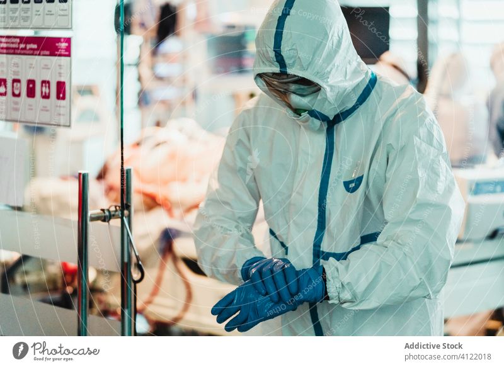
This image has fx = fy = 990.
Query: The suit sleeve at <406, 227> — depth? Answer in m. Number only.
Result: 2.19
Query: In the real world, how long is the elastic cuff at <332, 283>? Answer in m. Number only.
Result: 0.09
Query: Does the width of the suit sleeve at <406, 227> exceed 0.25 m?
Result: no
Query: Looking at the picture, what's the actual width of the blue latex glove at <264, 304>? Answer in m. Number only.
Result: 0.10
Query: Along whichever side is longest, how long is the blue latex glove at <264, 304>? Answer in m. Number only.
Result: 0.26
